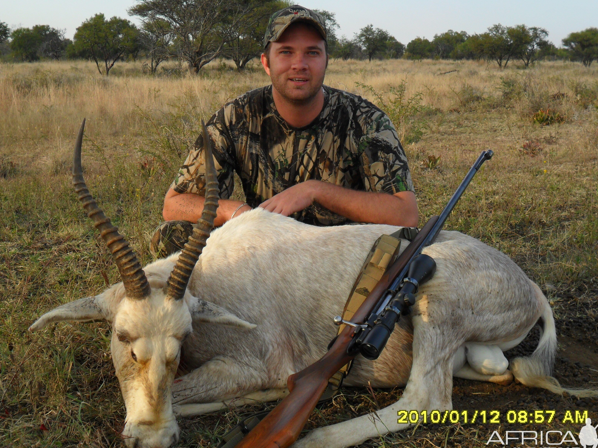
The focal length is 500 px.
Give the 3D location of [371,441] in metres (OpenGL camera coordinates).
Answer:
(0.39, -1.16, -2.66)

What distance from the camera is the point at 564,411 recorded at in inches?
110

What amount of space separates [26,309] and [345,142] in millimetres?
2804

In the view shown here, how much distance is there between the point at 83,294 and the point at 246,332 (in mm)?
1614

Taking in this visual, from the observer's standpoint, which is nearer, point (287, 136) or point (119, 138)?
point (287, 136)

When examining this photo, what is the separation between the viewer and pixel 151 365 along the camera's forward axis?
2.40m

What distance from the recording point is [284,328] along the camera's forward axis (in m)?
3.13

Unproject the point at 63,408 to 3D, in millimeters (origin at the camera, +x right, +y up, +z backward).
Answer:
(-1273, -1001, -2703)

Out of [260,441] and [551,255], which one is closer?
[260,441]

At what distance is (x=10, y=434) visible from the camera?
2.58 meters

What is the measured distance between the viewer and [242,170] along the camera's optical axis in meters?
4.46

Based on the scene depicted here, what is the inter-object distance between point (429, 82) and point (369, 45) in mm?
33218

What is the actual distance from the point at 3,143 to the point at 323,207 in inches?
302

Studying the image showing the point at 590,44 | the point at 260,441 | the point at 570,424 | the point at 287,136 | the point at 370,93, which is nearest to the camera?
the point at 260,441

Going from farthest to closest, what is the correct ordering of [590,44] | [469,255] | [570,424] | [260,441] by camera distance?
[590,44] > [469,255] > [570,424] > [260,441]

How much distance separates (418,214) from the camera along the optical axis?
490cm

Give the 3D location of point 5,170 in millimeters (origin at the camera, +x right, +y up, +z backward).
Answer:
(-4343, 790, -7430)

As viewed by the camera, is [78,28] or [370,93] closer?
[370,93]

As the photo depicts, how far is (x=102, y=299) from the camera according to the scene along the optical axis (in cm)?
276

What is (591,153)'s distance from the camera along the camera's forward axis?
314 inches

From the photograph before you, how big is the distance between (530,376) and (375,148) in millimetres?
2066

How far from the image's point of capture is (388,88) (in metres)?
15.1

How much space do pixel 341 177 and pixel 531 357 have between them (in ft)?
6.78
